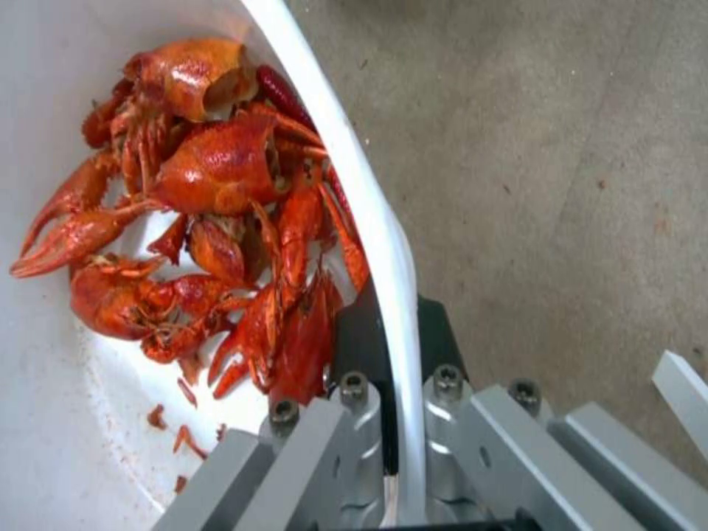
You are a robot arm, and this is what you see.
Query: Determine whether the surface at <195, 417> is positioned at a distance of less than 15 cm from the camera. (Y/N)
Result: N
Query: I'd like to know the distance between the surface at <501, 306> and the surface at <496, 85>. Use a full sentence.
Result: Measured point to point, the surface at <501, 306> and the surface at <496, 85> are 32.4 cm apart.
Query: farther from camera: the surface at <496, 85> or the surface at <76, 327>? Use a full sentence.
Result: Of the surface at <496, 85> and the surface at <76, 327>, the camera is farther from the surface at <496, 85>.
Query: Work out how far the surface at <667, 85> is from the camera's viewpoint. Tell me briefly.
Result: The surface at <667, 85> sits 60.6 cm from the camera.
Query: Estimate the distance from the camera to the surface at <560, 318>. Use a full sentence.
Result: Relative to the camera, the surface at <560, 318> sits at a depth of 68.3 cm.
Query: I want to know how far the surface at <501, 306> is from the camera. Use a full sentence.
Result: From the viewpoint of this photo, the surface at <501, 306> is 71.9 cm away.
